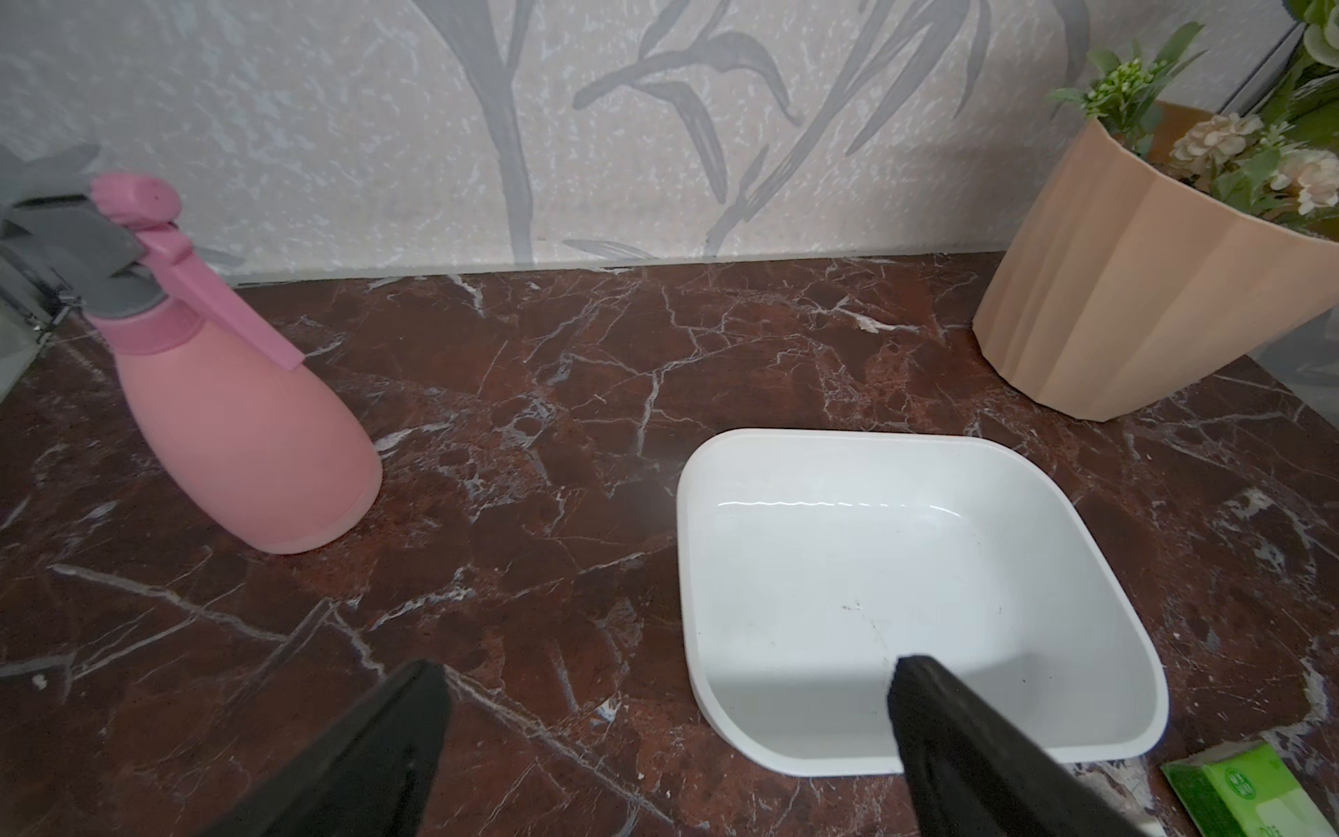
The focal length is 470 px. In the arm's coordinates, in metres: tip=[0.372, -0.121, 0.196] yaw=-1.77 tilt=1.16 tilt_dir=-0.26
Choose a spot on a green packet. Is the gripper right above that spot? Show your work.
Green packet: at (1206, 777)
Spot straight below the gripper: (620, 771)
Gap right in the picture ≈ 0.307 m
Gap up in the picture ≈ -0.003 m
Picture right, in the arm's axes = (cos(yaw), sin(yaw)) = (cos(-1.77), sin(-1.77)) = (-0.198, -0.980)
Picture up, in the arm's axes = (-sin(yaw), cos(yaw)) = (0.980, -0.198)
Move = gap right * picture right + gap up * picture up = 0.307 * (-0.198, -0.980) + (-0.003) * (0.980, -0.198) = (-0.064, -0.300) m
New position = tip + move = (0.372, -0.121) + (-0.064, -0.300) = (0.308, -0.421) m
Distance to move = sqrt((-0.064)^2 + (-0.300)^2) = 0.307 m
Lined up (within 0.02 m)? 0.307 >= 0.02, so no
